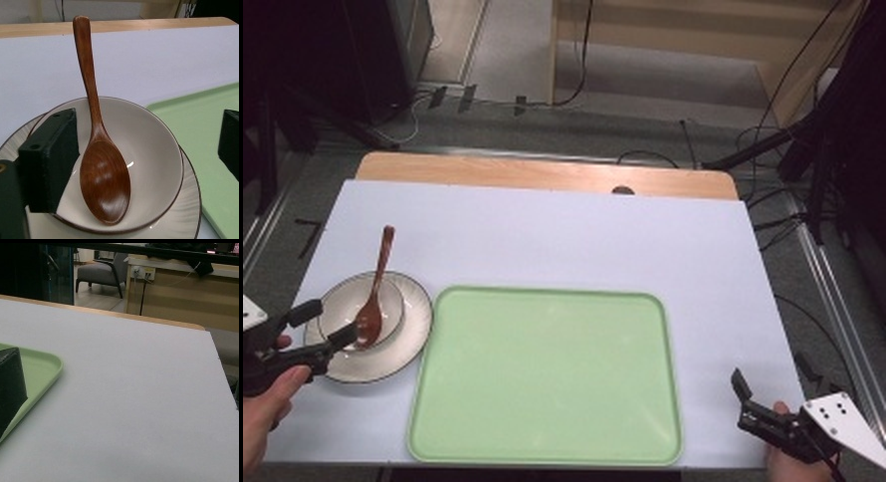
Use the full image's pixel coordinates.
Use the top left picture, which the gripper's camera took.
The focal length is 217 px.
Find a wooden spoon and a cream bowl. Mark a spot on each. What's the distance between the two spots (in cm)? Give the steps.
Wooden spoon: at (100, 153), depth ≈ 17.7 cm
Cream bowl: at (150, 149), depth ≈ 19.4 cm
Offset across the image ≈ 4.3 cm
Depth offset = 19.4 − 17.7 = 1.7 cm
Distance = √(offset across the image² + depth offset²) = √(4.3² + 1.7²) = 4.6 cm
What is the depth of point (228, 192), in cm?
23.6
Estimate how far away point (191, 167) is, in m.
0.212
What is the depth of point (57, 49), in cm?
37.1
